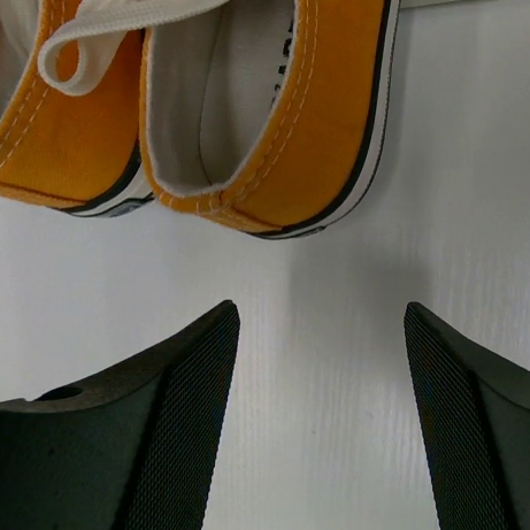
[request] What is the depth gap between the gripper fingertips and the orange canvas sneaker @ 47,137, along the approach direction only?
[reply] Around 2.4 centimeters forward.
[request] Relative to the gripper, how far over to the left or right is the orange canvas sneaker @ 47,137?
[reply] 7.5 centimeters to the left.
